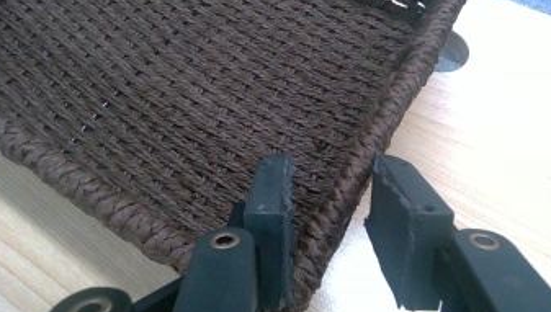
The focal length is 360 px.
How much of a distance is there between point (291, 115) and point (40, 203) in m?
0.17

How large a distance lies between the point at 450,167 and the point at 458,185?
0.043ft

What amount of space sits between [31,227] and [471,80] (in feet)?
1.02

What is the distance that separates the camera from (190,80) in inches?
9.08

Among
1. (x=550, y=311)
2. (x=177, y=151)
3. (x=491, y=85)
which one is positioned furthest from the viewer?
(x=491, y=85)

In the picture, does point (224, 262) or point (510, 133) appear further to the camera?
point (510, 133)

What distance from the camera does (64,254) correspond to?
21.7 centimetres

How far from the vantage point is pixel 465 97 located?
0.25 m

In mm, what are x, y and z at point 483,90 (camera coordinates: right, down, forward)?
(152, -48, 250)

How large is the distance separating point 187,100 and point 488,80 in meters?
0.21

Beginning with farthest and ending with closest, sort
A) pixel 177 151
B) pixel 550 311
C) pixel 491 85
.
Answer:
1. pixel 491 85
2. pixel 177 151
3. pixel 550 311

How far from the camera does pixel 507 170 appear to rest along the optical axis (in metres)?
0.22

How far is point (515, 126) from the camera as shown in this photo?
23.4 centimetres

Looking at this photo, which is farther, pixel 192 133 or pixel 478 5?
pixel 478 5

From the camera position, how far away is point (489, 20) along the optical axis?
0.28 meters

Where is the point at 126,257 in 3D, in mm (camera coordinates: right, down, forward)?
(-86, 59, 212)

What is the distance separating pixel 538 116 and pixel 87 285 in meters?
0.31

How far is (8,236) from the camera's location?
8.86 inches

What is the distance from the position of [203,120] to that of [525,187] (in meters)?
0.21

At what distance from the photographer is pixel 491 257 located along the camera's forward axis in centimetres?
6.1

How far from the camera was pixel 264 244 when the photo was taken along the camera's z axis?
0.247ft

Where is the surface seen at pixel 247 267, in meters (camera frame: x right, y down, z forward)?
(-0.005, 0.020, 0.063)

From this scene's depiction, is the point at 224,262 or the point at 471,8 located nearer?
the point at 224,262
